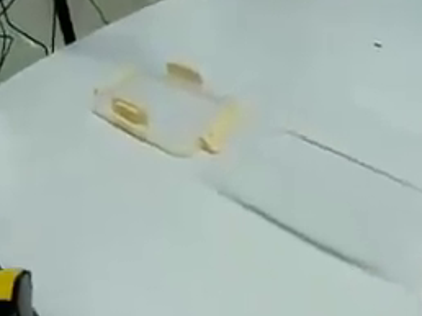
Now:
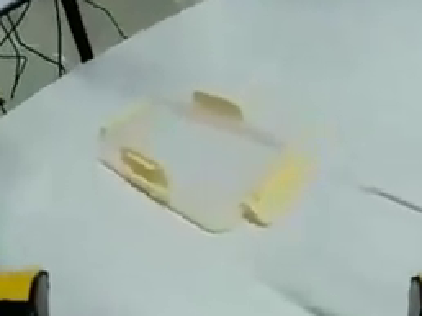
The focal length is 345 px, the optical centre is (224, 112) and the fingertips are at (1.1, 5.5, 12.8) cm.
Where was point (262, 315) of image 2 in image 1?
[211, 209]
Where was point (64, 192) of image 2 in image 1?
[65, 133]
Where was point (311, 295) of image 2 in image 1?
[247, 197]
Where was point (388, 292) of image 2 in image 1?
[303, 200]
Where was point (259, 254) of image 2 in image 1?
[210, 172]
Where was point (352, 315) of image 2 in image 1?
[276, 212]
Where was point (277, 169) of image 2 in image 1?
[225, 117]
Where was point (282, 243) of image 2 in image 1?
[227, 165]
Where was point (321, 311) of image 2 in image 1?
[254, 208]
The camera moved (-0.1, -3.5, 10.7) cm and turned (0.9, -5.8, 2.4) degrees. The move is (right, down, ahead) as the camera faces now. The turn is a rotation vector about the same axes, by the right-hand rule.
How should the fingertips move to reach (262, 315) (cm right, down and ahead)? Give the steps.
Same point in image 1: (211, 209)
Lens distortion: too large to triangulate
Depth by eye ≈ 18.4 cm
Right of the camera ≈ 2.3 cm
Down from the camera ≈ 12.4 cm
From the fingertips = (right, down, depth) - fingertips = (2.3, 12.4, 18.4) - (1.1, 5.5, 12.8) = (1.2, 6.9, 5.6) cm
Between the fingers? no
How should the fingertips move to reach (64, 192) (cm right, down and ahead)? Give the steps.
Same point in image 1: (65, 133)
Lens distortion: too large to triangulate
Depth by eye ≈ 29.6 cm
Right of the camera ≈ -15.2 cm
Down from the camera ≈ 7.5 cm
From the fingertips = (right, down, depth) - fingertips = (-15.2, 7.5, 29.6) - (1.1, 5.5, 12.8) = (-16.3, 2.0, 16.8) cm
Between the fingers? no
